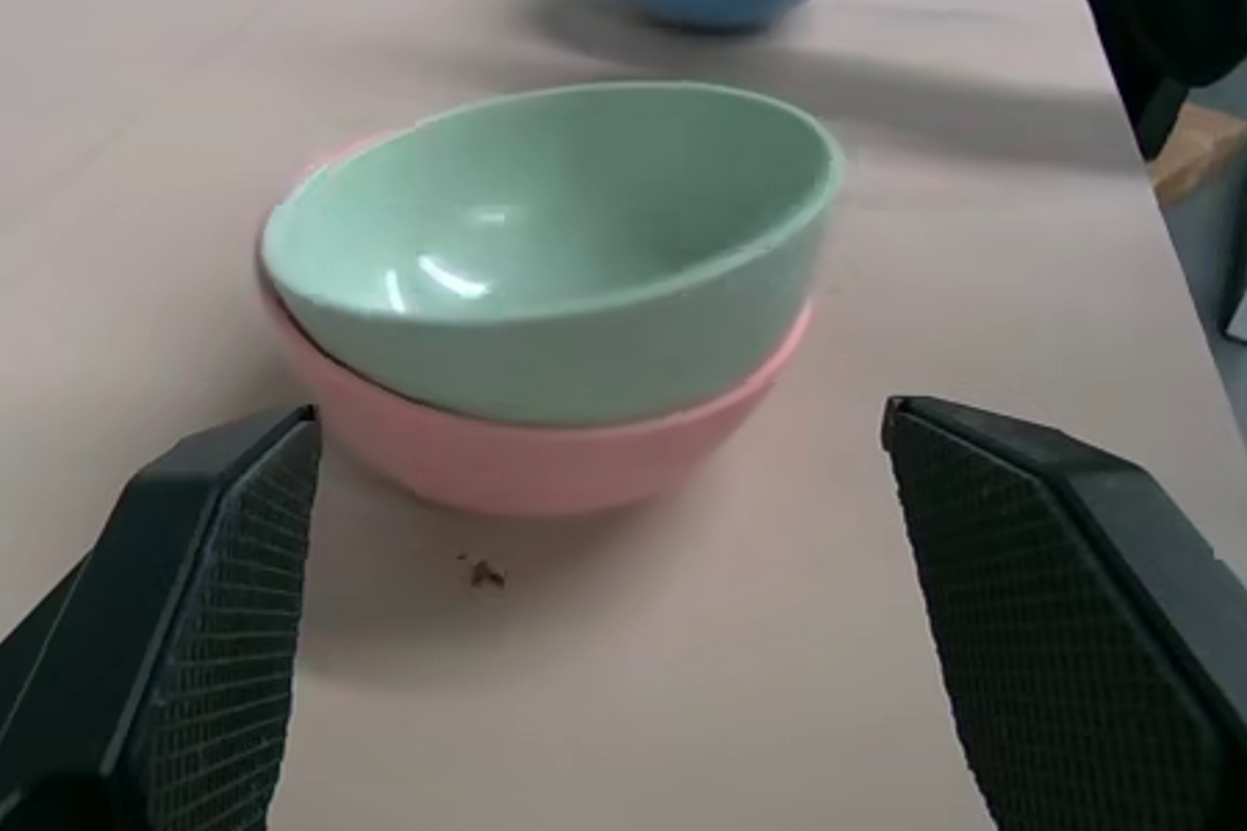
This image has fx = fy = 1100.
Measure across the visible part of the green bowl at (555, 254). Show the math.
Real size ≈ 12.2 cm
Opposite edges: (264, 254), (813, 254)
Size in pixels = 813 − 264 = 549 px
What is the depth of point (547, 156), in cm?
31.3
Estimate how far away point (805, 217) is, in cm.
22.6
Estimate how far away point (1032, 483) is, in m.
0.08
